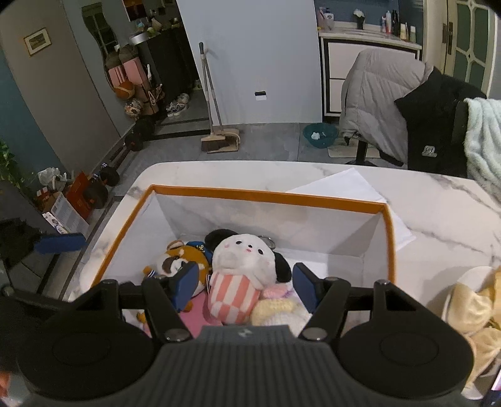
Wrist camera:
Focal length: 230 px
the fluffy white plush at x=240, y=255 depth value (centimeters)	26.5
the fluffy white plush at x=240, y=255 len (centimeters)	7.7
